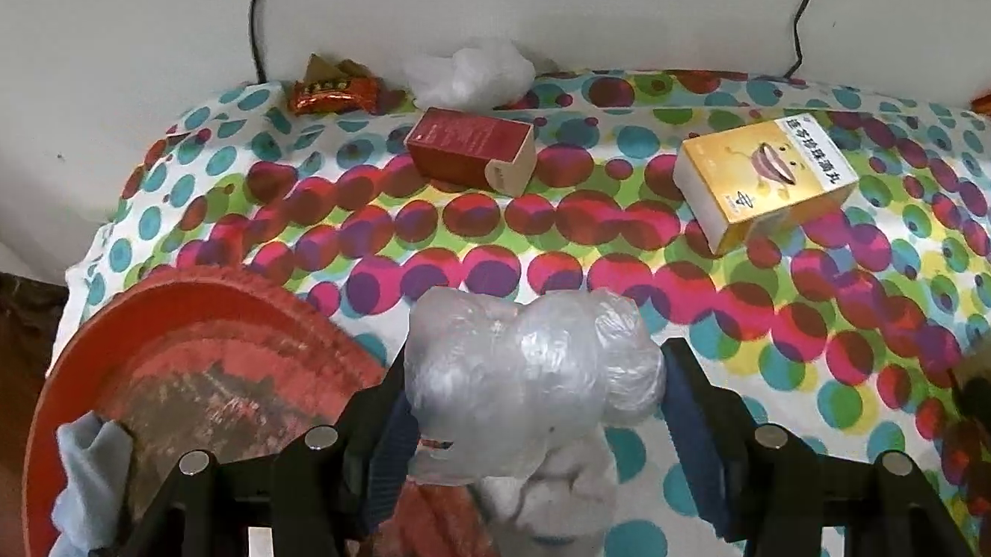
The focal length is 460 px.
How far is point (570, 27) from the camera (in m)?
0.264
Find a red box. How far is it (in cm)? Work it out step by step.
Pixel: (451, 145)
Endpoints: (463, 185), (478, 115)
Span in pixels = √((478 - 463)² + (185 - 115)²) = 72 px
Actual span ≈ 3.7 cm
Distance = focal length · actual span / span in pixels = 460 · 3.7 / 72 = 23.6 cm
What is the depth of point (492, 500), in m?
0.135
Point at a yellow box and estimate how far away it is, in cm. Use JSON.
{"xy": [758, 178], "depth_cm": 19.8}
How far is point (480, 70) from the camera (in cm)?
24.9
